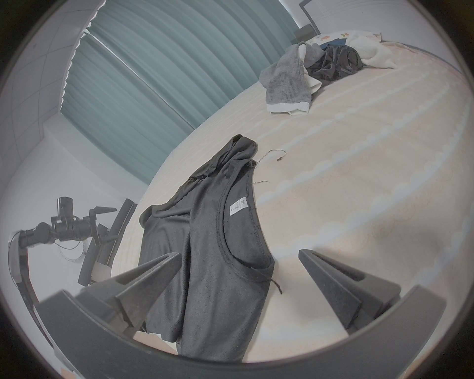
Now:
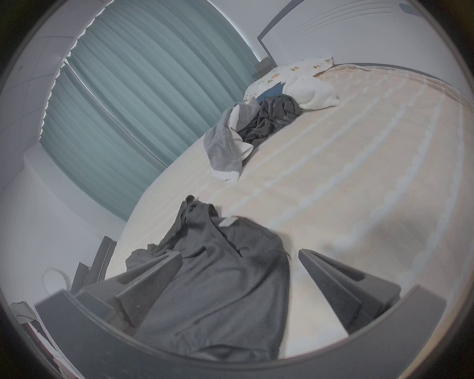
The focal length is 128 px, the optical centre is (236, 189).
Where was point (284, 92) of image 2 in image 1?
[347, 44]
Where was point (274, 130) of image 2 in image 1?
[338, 77]
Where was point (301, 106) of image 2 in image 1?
[362, 61]
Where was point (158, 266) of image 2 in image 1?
on the gripper
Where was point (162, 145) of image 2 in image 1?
[192, 108]
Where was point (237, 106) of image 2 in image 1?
[303, 45]
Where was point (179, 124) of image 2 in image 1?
[211, 85]
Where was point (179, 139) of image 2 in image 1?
[210, 102]
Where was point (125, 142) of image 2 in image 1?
[153, 104]
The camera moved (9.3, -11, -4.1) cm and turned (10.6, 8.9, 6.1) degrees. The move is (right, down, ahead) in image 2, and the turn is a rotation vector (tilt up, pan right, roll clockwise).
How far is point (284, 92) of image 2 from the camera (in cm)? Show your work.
In image 1: (347, 44)
Lens distortion: too large to triangulate
Depth by eye ~ 29.9 cm
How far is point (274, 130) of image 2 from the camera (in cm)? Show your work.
In image 1: (338, 77)
Lens distortion: too large to triangulate
Depth by eye ~ 34.9 cm
